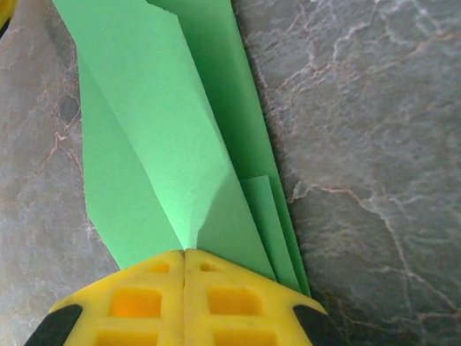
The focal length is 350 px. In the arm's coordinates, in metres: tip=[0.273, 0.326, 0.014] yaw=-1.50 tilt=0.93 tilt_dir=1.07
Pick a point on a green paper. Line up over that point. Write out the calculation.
Green paper: at (163, 187)
Going straight down, the gripper lands at: (205, 261)
Offset right in the picture ≈ -0.016 m
Offset up in the picture ≈ 0.020 m
Picture right, in the arm's axes = (cos(yaw), sin(yaw)) = (cos(-1.50), sin(-1.50)) = (0.071, -0.997)
Picture up, in the arm's axes = (-sin(yaw), cos(yaw)) = (0.997, 0.071)
Move = offset right × picture right + offset up × picture up = -0.016 × (0.071, -0.997) + 0.020 × (0.997, 0.071) = (0.019, 0.017) m
New position = tip + move = (0.273, 0.326) + (0.019, 0.017) = (0.292, 0.343) m
Length of the move = √(0.019² + 0.017²) = 0.025 m
Lined up before moving (within 0.02 m)? 0.025 ≥ 0.02, so no
